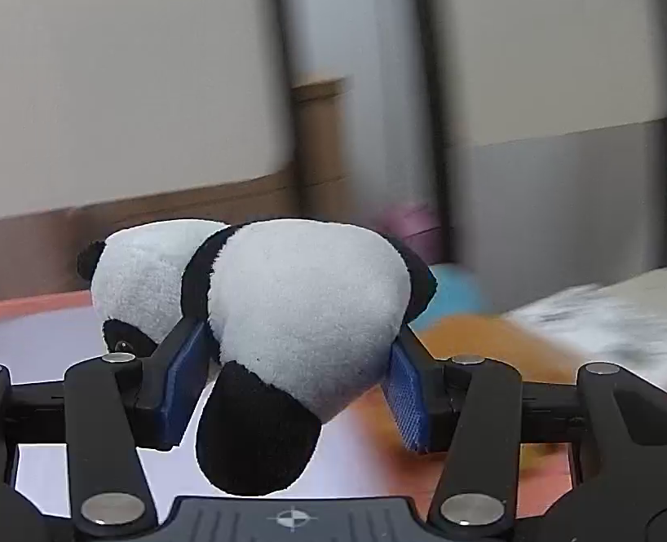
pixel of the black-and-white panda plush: 289,316
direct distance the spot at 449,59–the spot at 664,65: 0.28 m
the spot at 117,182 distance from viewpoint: 0.47 m
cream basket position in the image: no cream basket in view
